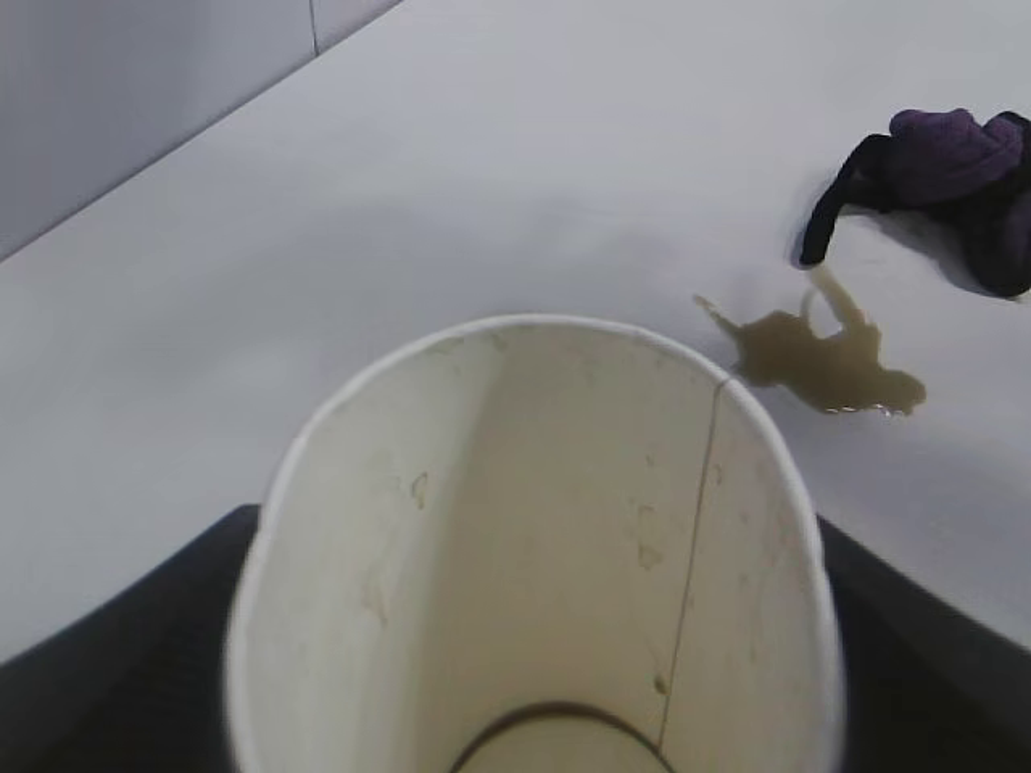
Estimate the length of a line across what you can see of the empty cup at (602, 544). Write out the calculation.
Physical size ≈ 7.2 cm
Edges: (253, 544), (820, 544)
Apparent size = 820 - 253 = 567 px
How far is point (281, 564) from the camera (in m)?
0.118
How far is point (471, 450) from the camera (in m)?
0.152
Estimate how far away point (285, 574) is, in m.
0.120
